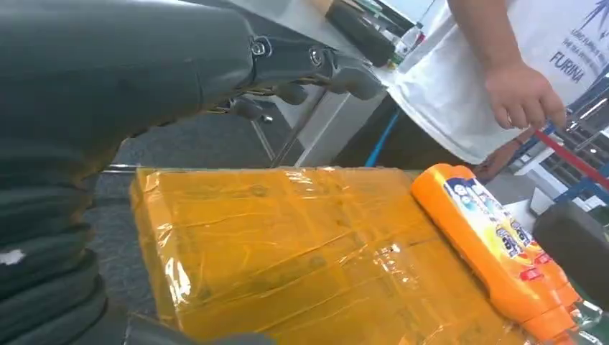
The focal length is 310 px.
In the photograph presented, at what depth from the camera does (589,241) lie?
0.69 m

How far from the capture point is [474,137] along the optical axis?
0.69 metres

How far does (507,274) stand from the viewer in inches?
15.78

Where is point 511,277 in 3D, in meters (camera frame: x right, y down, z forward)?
(0.266, 0.135, 0.398)

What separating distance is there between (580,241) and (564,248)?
0.04 m

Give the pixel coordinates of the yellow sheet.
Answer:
[309, 251]

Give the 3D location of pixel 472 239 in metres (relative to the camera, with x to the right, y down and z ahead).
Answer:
(0.236, 0.094, 0.439)

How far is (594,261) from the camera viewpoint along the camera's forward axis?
0.68 m

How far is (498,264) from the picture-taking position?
409mm

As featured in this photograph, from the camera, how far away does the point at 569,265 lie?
0.71 m

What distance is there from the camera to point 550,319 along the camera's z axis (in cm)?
37.8

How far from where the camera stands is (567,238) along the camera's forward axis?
71.3 cm
